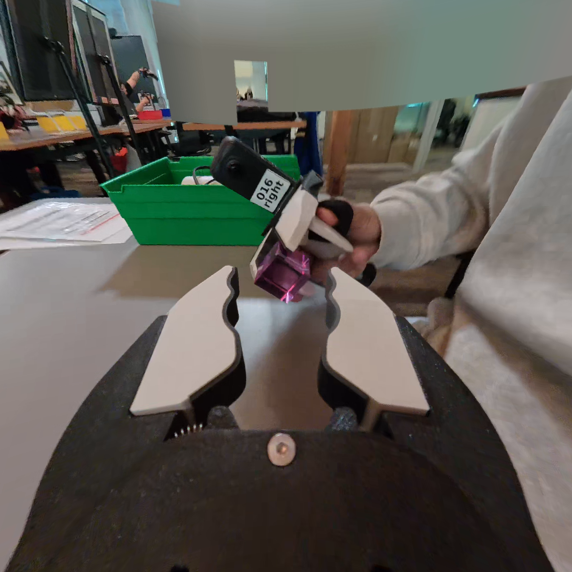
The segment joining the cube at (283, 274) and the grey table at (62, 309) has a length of 308 millimetres.
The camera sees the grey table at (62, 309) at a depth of 289 millimetres.
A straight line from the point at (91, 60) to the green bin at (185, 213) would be 1173 millimetres long.
